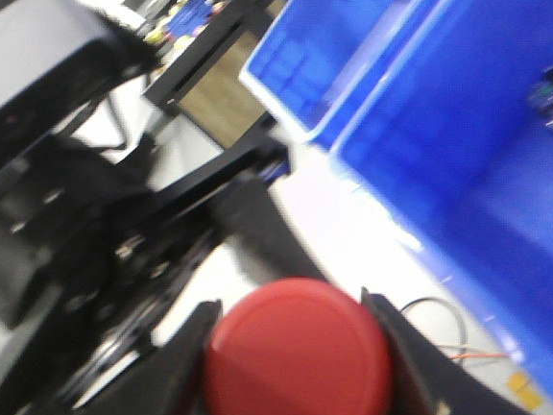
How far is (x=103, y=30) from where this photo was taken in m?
0.125

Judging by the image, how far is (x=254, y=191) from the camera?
17.8 centimetres

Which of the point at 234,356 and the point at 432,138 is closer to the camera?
the point at 234,356

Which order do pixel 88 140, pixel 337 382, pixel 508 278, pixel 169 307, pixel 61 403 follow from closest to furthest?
pixel 337 382
pixel 61 403
pixel 169 307
pixel 88 140
pixel 508 278

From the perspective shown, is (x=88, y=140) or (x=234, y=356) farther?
(x=88, y=140)

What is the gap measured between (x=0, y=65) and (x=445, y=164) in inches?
17.51

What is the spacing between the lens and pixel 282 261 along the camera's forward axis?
0.155m

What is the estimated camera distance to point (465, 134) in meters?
0.481

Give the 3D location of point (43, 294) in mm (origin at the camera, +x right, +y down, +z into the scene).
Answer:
(-70, 26, 145)

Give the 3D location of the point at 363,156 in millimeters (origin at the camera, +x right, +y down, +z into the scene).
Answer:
(84, -50, 458)

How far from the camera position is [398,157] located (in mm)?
470

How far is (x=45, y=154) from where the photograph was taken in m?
0.163

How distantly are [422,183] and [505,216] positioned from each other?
8.4 cm

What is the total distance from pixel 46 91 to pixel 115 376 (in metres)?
0.093

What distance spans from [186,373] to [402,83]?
0.406 m

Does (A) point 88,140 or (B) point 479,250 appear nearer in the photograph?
(A) point 88,140

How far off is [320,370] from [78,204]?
0.095m

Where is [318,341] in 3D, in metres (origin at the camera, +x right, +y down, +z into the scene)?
(0.008, 0.026, 0.091)

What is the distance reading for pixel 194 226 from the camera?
0.168 metres

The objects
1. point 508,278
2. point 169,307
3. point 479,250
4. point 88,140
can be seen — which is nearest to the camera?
point 169,307

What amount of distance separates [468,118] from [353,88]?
119mm

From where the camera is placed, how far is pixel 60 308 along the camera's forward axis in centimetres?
14.3

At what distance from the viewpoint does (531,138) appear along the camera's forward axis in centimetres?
47.4
